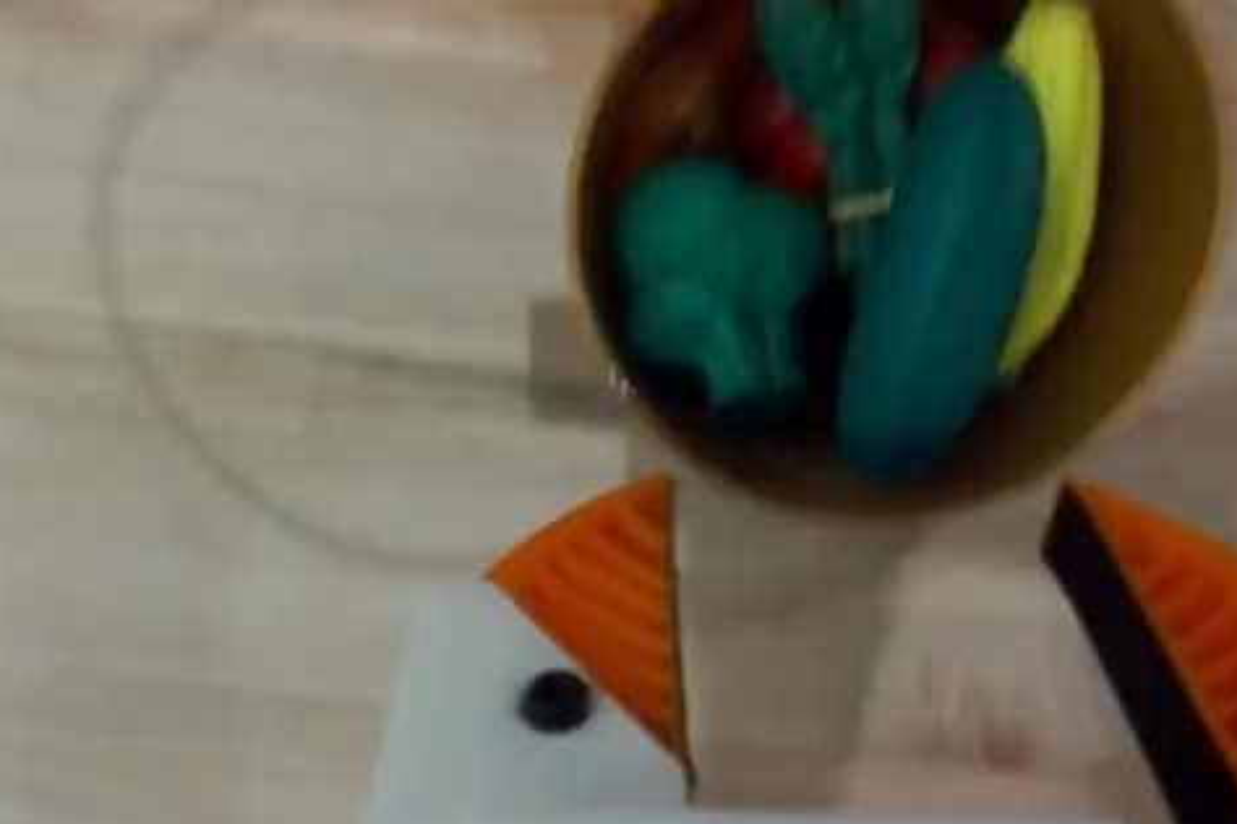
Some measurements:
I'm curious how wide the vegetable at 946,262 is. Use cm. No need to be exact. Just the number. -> 3
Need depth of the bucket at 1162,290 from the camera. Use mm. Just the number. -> 212
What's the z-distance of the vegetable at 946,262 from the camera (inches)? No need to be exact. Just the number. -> 7
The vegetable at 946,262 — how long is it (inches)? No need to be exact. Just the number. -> 3
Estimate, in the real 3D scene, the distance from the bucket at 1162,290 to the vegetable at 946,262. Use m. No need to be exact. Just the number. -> 0.06
